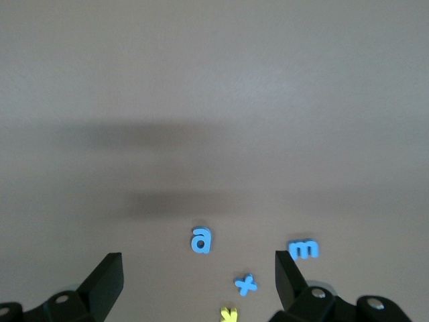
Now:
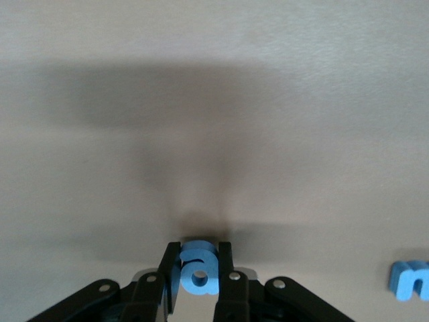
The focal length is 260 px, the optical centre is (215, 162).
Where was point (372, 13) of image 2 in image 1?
[256, 135]
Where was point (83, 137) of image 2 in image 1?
[138, 188]
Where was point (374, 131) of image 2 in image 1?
[265, 179]
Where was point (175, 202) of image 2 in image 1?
[180, 216]
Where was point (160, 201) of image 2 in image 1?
[173, 216]
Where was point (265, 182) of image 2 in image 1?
[221, 204]
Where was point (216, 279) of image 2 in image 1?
[201, 252]
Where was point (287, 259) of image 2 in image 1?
[236, 242]
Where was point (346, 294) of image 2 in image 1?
[268, 260]
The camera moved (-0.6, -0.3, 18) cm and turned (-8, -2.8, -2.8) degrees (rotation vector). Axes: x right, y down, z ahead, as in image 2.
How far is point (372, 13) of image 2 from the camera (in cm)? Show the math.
Same point in image 1: (256, 135)
Lens distortion: small
Without the rotation = (256, 135) rotated by (8, 2.8, 2.8) degrees = (273, 100)
Disparity in x = 273 - 372 = -99 px
Pixels from centre = 273 - 215 = 58 px
Depth = (focal length · move right - pixels from centre · move ahead) / disparity = (260 · (-0.6) - 58 · 18) / (-99) = (-156 - 1044) / (-99) = -1200 / (-99) = 12.1 cm
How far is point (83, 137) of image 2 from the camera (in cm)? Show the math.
Same point in image 1: (138, 188)
Lens distortion: small
Without the rotation = (138, 188) rotated by (8, 2.8, 2.8) degrees = (152, 148)
Disparity in x = 152 - 83 = 69 px
Pixels from centre = 152 - 215 = -63 px
Depth = (focal length · move right - pixels from centre · move ahead) / disparity = (260 · (-0.6) - (-63) · 18) / 69 = (-156 - (-1134)) / 69 = 978 / 69 = 14.2 cm
